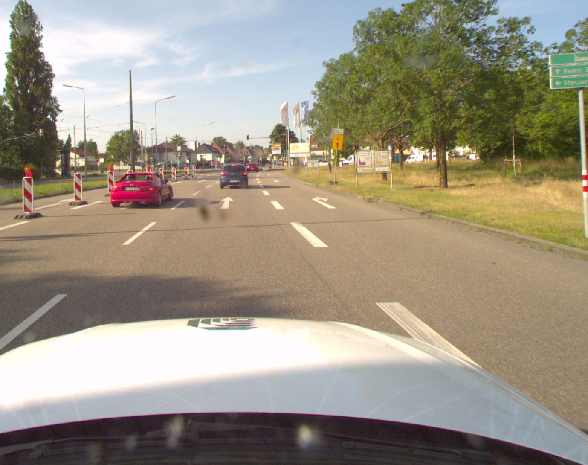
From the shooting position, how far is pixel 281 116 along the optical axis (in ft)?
207

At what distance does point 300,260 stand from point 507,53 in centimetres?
1672

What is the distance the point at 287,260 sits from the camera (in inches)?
264

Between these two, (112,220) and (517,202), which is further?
(517,202)

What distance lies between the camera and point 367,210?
13675mm

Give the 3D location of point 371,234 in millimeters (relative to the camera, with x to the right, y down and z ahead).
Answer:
(1511, -3, 9188)

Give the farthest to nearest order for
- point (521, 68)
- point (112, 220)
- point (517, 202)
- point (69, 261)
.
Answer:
point (521, 68) > point (517, 202) > point (112, 220) > point (69, 261)

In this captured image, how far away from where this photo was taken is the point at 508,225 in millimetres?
10050

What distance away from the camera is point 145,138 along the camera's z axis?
6287cm

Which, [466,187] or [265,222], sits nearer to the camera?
[265,222]

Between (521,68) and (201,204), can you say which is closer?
(201,204)

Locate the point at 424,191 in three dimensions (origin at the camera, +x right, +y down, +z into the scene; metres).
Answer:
(5.68, -1.97, 20.20)

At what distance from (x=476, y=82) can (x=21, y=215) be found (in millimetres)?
19004

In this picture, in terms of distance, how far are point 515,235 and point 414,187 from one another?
1476cm

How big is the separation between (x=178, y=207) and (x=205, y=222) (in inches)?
153

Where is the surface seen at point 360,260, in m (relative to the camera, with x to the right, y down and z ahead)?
(0.94, 0.39, 6.82)

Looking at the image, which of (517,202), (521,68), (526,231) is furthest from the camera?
(521,68)

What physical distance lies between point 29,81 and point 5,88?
406 cm

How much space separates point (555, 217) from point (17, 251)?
468 inches

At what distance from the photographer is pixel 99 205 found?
1464 centimetres

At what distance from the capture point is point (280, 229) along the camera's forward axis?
31.4ft

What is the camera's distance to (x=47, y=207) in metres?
13.6

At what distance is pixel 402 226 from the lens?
1052 centimetres
